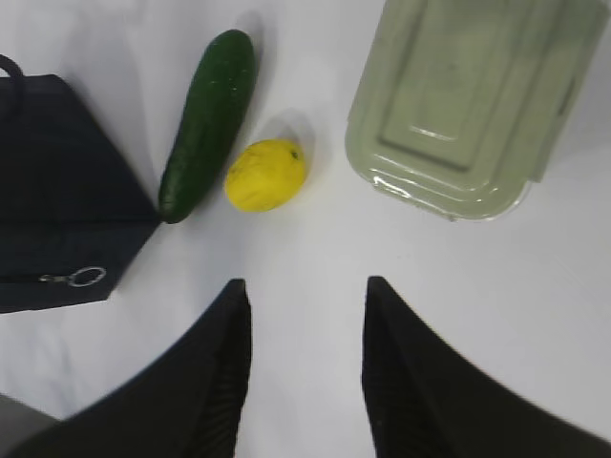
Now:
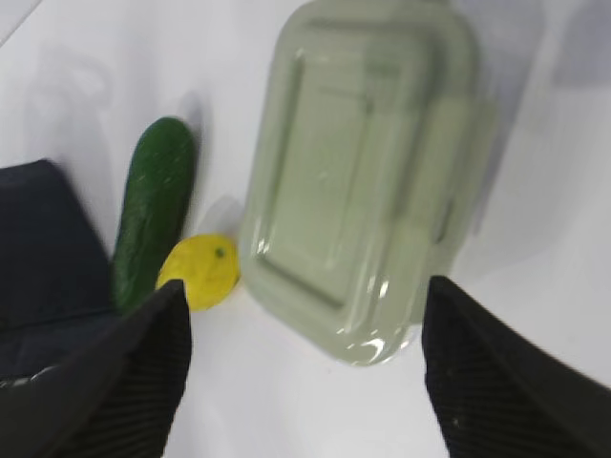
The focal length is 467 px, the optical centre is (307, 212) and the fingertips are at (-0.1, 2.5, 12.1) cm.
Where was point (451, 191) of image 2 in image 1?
[574, 71]
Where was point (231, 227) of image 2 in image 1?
[296, 137]
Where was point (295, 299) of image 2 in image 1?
[415, 169]
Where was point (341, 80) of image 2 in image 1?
out of view
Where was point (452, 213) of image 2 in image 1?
[572, 91]
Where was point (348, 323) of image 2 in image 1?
[474, 183]
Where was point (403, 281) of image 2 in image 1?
[528, 146]
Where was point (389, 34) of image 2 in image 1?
out of view
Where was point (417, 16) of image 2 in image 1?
out of view
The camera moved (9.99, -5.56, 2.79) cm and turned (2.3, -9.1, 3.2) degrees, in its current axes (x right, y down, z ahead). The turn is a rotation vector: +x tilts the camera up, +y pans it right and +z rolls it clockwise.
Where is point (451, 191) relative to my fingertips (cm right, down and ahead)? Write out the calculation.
In image 1: (574, 71)
Lens distortion: small
With the camera's turn undone = (574, 71) rotated by (-2.3, 9.1, -3.2) degrees = (670, 58)
Disparity in x = 670 - 451 = 219 px
Pixels from centre = 670 - 307 = 363 px
Depth = (focal length × move right - pixels from centre × move ahead) / disparity = (467 × 9.99 - 363 × 2.79) / 219 = (4665.33 - 1012.77) / 219 = 3652.56 / 219 = 16.7 cm
Right of the camera = (x - centre x) × depth / focal length = (451 - 307) × 16.7 / 467 = 5.1 cm
Down from the camera = (y - centre y) × depth / focal length = (191 - 212) × 16.7 / 467 = -0.8 cm
Offset = (right, down, depth) - fingertips = (5.1, -0.8, 16.7) - (-0.1, 2.5, 12.1) = (5.2, -3.3, 4.6) cm
Is that point where the fingertips would close? no
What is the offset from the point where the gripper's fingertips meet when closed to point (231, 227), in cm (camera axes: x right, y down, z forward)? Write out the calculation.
In image 1: (296, 137)
Lens distortion: small
With the camera's turn undone = (296, 137) rotated by (-2.3, 9.1, -3.2) degrees = (367, 154)
Disparity in x = 367 - 231 = 136 px
Pixels from centre = 367 - 307 = 60 px
Depth = (focal length × move right - pixels from centre × move ahead) / disparity = (467 × 9.99 - 60 × 2.79) / 136 = (4665.33 - 167.4) / 136 = 4497.93 / 136 = 33.1 cm
Right of the camera = (x - centre x) × depth / focal length = (231 - 307) × 33.1 / 467 = -5.4 cm
Down from the camera = (y - centre y) × depth / focal length = (227 - 212) × 33.1 / 467 = 1.1 cm
Offset = (right, down, depth) - fingertips = (-5.4, 1.1, 33.1) - (-0.1, 2.5, 12.1) = (-5.3, -1.4, 21.0) cm
Is that point where the fingertips would close? no
